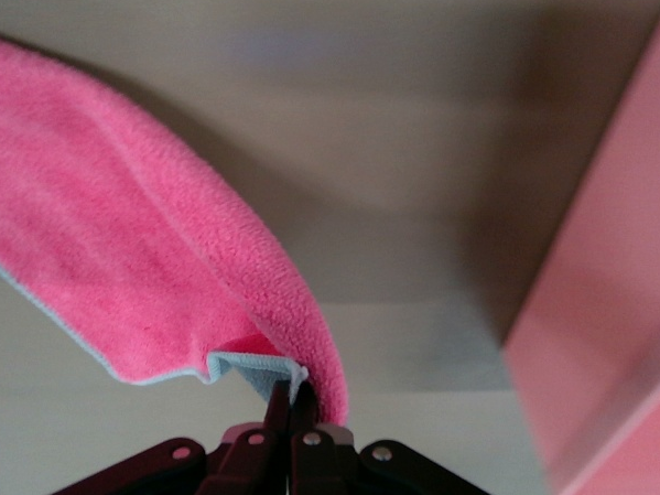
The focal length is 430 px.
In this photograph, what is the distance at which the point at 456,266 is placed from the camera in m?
0.253

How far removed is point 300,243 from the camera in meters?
0.235

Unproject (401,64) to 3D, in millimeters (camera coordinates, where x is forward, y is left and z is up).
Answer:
(184, -31, 79)

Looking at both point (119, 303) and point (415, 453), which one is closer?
point (415, 453)

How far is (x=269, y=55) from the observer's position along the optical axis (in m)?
0.178

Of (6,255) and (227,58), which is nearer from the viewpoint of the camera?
(227,58)

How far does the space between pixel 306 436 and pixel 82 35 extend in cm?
17.3

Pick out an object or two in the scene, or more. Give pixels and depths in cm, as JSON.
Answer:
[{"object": "cloth", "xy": [137, 251], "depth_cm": 20.6}]

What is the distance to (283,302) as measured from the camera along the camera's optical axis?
159 millimetres

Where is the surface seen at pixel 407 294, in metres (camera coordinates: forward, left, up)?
(0.264, -0.048, -0.029)

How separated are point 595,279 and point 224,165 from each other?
0.612ft

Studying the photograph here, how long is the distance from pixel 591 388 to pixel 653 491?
0.111 metres

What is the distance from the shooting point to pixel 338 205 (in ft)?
0.732

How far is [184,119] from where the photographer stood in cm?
19.1

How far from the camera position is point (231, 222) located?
0.161 m

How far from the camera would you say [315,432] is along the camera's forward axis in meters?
0.119

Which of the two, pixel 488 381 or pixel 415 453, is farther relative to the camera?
pixel 488 381

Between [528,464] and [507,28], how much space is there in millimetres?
397
